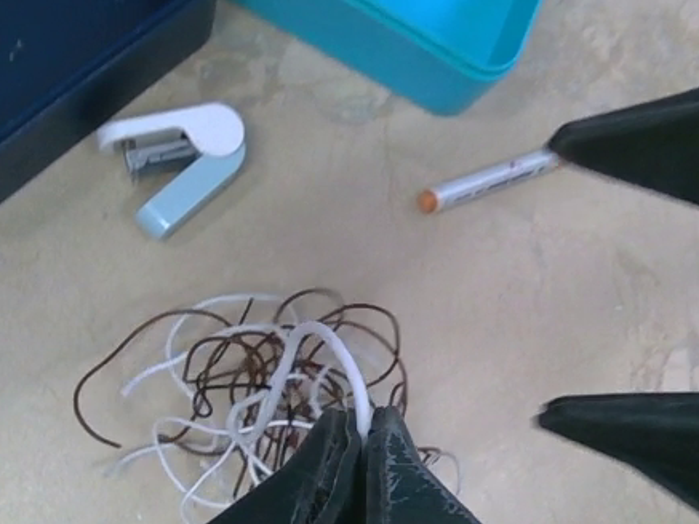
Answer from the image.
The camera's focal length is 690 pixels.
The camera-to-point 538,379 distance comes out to 38.7 cm.
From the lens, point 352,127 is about 38.4 cm away.
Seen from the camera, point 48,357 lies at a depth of 32.5 cm.
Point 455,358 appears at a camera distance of 37.6 cm.
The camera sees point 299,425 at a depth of 34.6 cm.
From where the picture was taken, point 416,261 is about 38.0 cm away.
